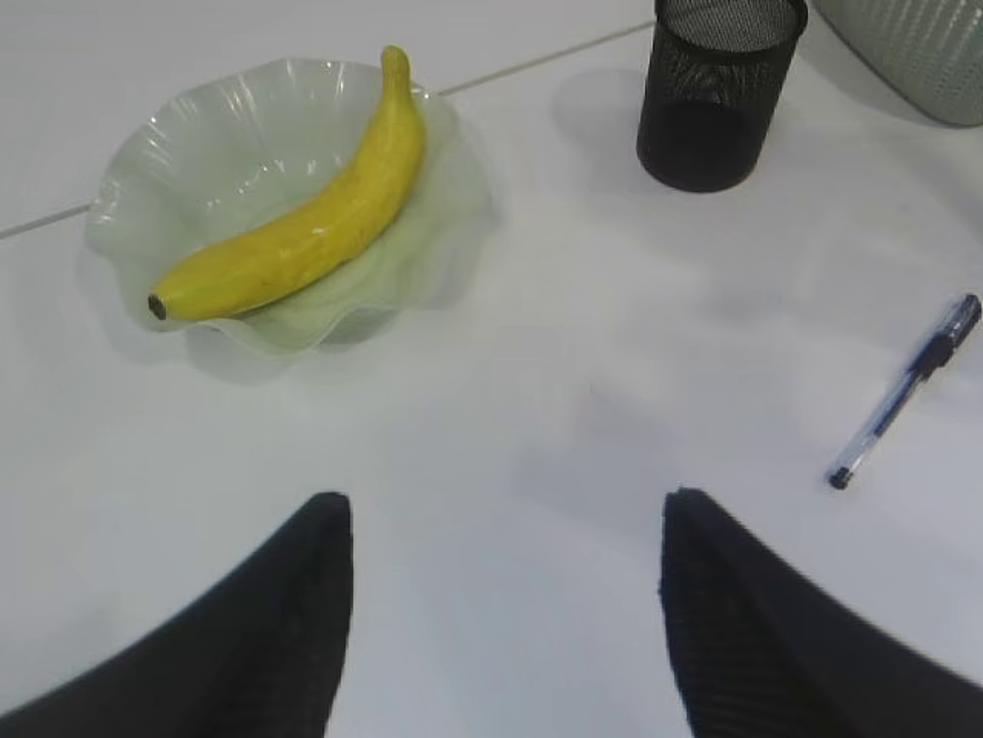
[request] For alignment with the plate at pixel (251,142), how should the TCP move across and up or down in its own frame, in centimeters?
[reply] left: 15.9 cm, then up: 1.9 cm
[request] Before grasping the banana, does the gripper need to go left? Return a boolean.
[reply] true
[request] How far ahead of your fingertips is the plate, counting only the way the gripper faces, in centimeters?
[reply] 39.7 cm
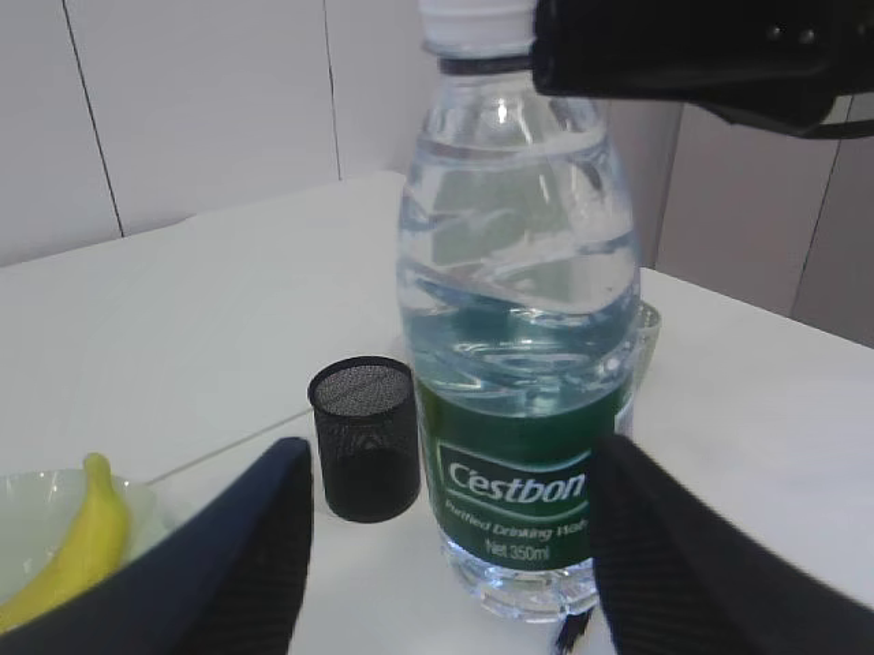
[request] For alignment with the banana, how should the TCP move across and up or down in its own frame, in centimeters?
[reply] left: 23.5 cm, then down: 24.5 cm
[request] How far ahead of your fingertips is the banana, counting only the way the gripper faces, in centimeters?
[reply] 25.5 cm
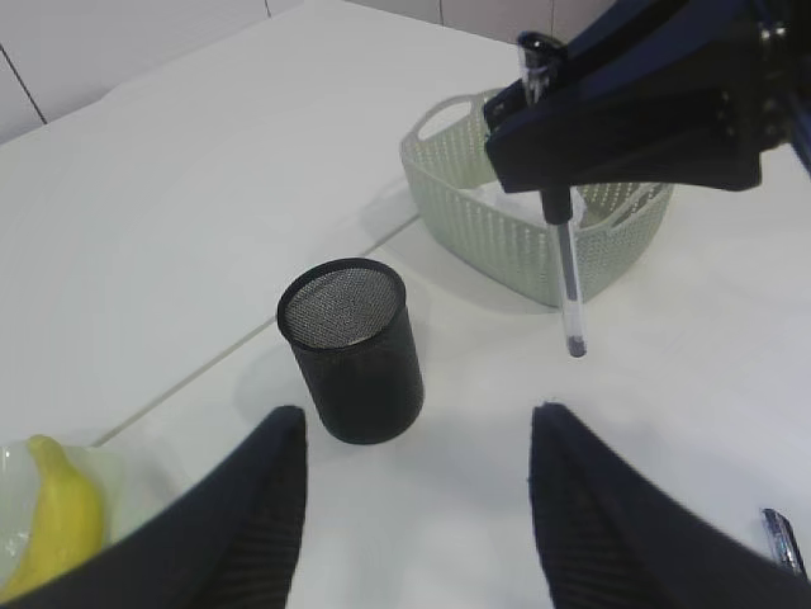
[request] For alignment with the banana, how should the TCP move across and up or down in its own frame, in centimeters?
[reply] left: 19.8 cm, then down: 18.1 cm
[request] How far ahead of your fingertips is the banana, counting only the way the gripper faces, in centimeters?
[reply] 18.9 cm
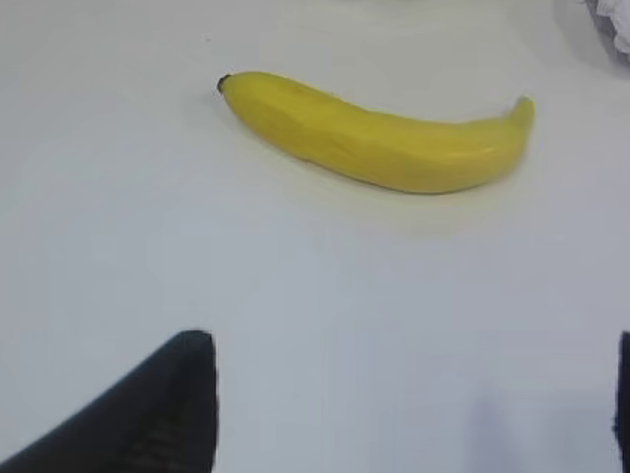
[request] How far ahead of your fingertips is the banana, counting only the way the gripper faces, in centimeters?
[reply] 29.0 cm
